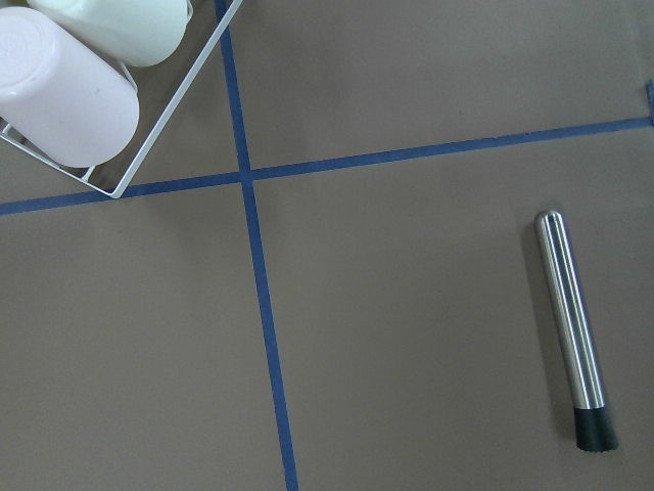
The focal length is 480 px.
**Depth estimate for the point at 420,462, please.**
409 millimetres

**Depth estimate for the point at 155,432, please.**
394 millimetres

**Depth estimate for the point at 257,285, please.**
414 millimetres

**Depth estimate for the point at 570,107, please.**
457 millimetres

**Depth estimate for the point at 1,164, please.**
407 millimetres

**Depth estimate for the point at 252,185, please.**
424 millimetres

